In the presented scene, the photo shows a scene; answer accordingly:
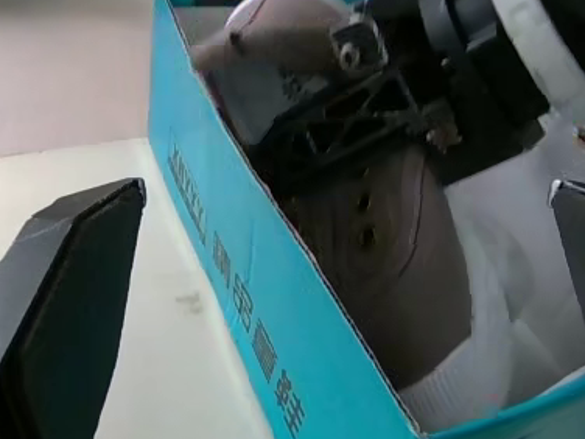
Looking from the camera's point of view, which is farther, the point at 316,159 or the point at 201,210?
the point at 201,210

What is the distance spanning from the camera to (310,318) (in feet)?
0.543

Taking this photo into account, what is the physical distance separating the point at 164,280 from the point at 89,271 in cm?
18.2

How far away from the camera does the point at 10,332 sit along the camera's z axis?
6.4 cm

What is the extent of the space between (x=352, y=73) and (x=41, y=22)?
28.6 centimetres

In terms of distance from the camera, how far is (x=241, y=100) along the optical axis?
0.716ft

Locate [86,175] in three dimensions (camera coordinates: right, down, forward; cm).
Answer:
(-10.0, -2.2, 29.7)

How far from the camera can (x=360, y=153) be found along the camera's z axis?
18.7 cm

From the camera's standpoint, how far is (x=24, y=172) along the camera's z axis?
0.291 metres

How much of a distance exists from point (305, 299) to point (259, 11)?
0.341 feet

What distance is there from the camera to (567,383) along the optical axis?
15.2 cm

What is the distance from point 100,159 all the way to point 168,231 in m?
0.060

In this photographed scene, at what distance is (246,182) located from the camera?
0.190 m

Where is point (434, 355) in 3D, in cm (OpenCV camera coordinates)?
(4.1, 3.9, 17.9)

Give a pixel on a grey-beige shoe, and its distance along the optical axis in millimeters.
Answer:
[385,263], 188 millimeters

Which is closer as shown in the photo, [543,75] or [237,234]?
[543,75]

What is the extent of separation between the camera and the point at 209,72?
21.7cm

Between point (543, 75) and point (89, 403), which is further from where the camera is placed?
point (543, 75)
